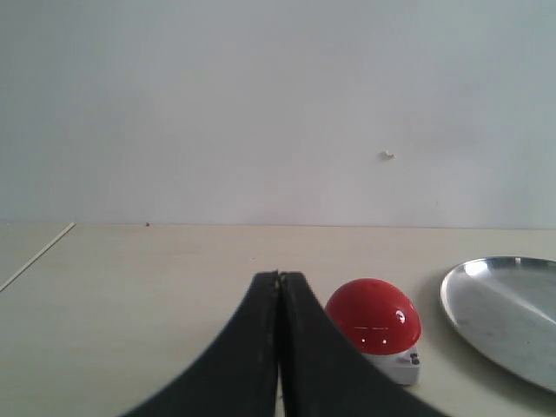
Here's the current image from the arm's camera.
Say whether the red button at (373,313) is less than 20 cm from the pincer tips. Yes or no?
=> no
